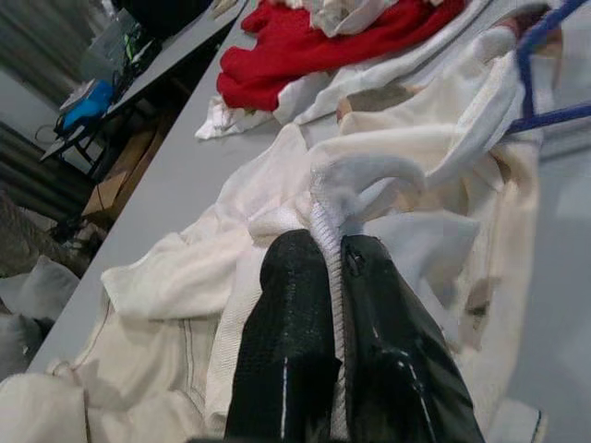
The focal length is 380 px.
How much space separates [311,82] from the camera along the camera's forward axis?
0.42 m

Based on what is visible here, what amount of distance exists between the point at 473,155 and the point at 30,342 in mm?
1285

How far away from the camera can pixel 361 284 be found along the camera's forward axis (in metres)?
0.07

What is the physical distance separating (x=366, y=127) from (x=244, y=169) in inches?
7.54

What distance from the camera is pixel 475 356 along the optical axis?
7.20 inches

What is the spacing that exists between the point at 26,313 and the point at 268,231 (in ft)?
4.33

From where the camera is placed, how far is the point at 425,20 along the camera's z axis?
0.37 m

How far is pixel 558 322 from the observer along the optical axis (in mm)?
178

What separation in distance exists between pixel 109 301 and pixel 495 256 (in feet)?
1.43

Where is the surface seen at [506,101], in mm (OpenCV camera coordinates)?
(117, -69, 208)

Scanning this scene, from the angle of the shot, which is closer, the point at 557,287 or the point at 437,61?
the point at 557,287

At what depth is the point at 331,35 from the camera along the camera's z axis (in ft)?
1.32

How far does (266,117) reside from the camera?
1.630 feet

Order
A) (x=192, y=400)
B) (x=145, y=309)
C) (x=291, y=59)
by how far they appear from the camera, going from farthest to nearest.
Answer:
(x=291, y=59), (x=145, y=309), (x=192, y=400)

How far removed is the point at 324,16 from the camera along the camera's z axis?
0.39 m

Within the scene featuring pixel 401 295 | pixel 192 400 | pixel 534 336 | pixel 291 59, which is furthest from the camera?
pixel 291 59

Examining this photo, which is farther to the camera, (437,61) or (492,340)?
(437,61)

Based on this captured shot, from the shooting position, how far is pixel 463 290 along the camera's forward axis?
0.664 feet

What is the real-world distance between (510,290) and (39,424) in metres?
0.35

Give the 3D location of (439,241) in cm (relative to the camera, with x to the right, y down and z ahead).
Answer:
(4.7, 0.6, 12.4)

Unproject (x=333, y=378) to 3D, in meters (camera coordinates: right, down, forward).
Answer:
(0.006, 0.026, 0.062)

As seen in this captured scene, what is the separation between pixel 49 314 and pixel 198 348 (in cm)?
103.5

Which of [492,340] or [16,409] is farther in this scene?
[16,409]
